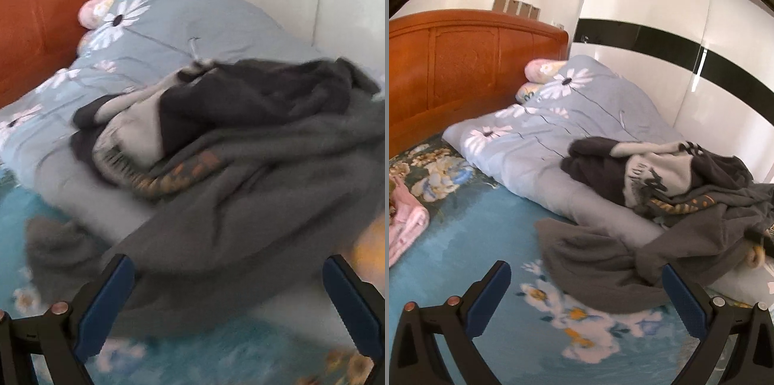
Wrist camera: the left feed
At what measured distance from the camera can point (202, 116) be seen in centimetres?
21.1

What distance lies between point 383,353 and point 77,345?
9.1 centimetres

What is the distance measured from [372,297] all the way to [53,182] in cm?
40.1

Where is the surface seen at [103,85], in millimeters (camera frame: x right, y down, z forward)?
(-219, -249, 526)

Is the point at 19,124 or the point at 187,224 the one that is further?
the point at 19,124

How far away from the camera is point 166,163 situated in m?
0.233

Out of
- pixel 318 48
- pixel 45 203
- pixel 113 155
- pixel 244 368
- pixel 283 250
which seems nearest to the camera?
pixel 283 250

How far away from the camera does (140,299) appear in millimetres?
211

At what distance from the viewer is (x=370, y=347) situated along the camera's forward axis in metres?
0.054

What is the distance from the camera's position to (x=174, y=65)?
1.906 feet

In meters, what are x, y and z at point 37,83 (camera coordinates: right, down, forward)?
(-0.636, -0.421, 0.784)

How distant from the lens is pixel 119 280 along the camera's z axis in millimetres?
95

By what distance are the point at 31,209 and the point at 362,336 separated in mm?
466

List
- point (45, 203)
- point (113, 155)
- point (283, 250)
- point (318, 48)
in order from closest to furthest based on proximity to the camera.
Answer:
point (283, 250)
point (113, 155)
point (45, 203)
point (318, 48)

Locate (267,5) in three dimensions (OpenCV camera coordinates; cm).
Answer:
(34.1, -95.0, 95.0)

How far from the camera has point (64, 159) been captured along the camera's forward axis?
372 mm

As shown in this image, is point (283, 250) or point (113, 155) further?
point (113, 155)

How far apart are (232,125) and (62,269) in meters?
0.260

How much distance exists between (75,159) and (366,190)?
39.2 centimetres

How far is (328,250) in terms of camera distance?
0.153 metres

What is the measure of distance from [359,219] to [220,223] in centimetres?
10.2

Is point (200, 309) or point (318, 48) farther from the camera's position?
point (318, 48)

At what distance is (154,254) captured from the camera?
0.642ft
